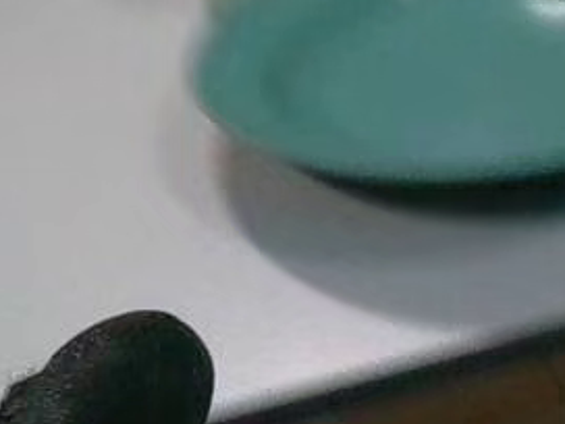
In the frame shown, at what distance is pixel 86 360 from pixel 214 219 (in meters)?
0.233

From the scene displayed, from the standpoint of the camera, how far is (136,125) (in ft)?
1.249

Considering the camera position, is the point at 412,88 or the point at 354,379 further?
the point at 412,88

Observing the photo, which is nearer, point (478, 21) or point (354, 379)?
point (354, 379)

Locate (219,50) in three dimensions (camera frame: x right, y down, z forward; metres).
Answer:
(-0.024, -0.065, 0.362)

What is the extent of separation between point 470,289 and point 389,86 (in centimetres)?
12.0

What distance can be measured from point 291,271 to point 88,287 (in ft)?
0.237

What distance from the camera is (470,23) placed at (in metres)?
0.378

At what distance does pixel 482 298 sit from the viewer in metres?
0.257

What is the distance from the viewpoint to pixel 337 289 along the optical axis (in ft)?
0.899

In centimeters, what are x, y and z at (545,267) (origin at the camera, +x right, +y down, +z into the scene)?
(8.3, 1.7, 26.1)

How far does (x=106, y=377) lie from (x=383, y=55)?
0.311 metres

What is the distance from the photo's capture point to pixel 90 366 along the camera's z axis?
82 millimetres

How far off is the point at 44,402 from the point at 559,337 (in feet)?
0.651

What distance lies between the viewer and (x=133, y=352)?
0.086 metres

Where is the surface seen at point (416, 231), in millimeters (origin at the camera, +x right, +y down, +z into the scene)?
(46, 7, 287)

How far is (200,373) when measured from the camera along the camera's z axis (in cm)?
9.9

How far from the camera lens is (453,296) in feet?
0.853

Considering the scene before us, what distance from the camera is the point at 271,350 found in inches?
10.21

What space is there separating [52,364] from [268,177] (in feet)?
0.800
